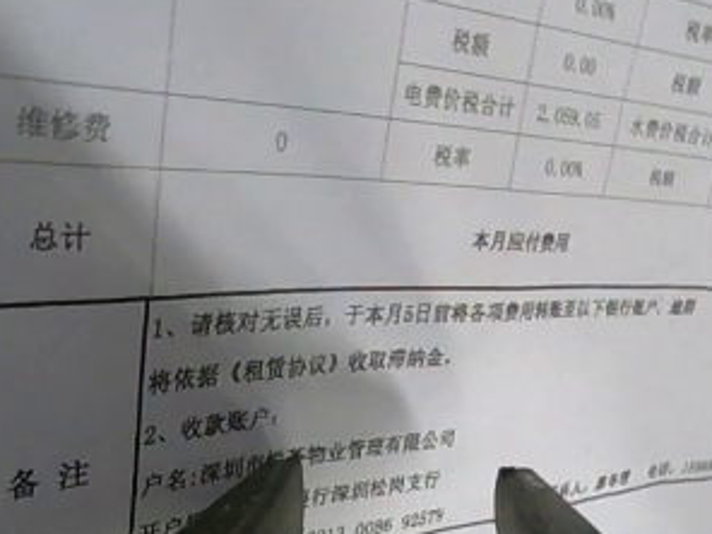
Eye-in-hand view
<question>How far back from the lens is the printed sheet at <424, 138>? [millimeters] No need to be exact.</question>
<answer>147 mm</answer>
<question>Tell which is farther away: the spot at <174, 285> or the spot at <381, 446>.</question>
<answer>the spot at <381, 446></answer>
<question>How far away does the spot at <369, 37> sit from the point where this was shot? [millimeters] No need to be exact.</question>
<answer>137 mm</answer>
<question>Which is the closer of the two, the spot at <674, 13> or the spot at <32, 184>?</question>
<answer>the spot at <32, 184></answer>
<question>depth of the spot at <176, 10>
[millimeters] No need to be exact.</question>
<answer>119 mm</answer>
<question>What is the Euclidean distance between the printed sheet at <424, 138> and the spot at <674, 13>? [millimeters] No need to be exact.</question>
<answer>60 mm</answer>
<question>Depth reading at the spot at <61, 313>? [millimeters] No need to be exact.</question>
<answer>119 mm</answer>
